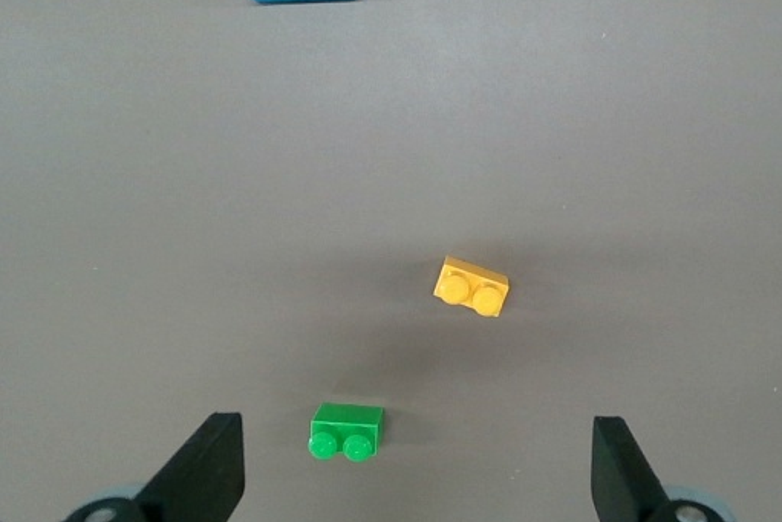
- Imagine someone sliding the yellow block located at (x=464, y=283) over to the green two-stud brick located at (x=342, y=427). Right or left, in the image?
- Left.
- From the yellow block located at (x=464, y=283), which vertical direction in the image leads to the green two-stud brick located at (x=342, y=427)? Say up or down.
- Down.
- width of the green two-stud brick located at (x=342, y=427) less than 3.5 centimeters?
- No.
- With fingers that open to 2 centimeters, is the yellow block located at (x=464, y=283) too wide for the gripper to close around it?
- Yes.
